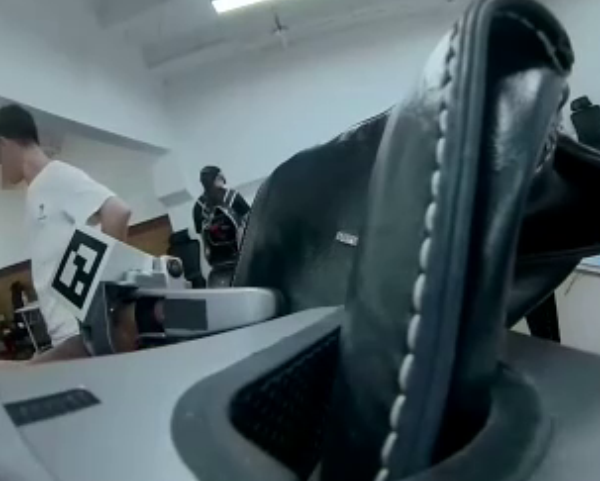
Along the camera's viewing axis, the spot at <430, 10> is 3.14 m out.
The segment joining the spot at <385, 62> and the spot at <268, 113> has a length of 1.72 m.
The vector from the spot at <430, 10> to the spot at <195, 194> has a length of 4.19 m.
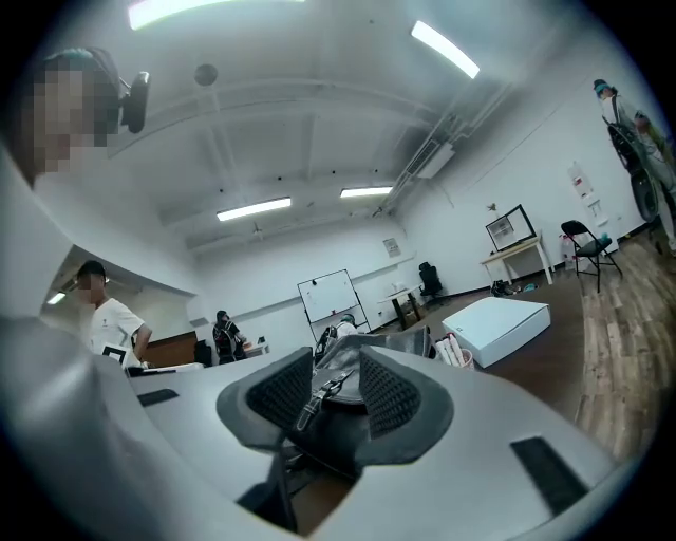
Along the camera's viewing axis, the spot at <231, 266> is 3.42 m out.
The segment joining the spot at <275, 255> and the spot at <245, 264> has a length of 0.75 m.
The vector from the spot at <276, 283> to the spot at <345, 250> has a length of 1.93 m.
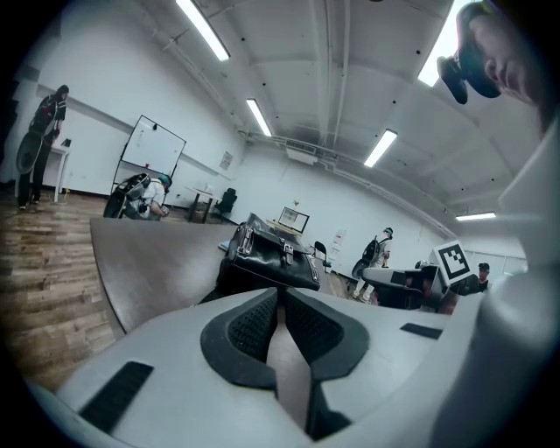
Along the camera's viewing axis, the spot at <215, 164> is 3.74 m out.
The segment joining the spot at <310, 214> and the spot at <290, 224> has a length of 1.06 m.
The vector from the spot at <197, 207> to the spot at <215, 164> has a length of 1.47 m.
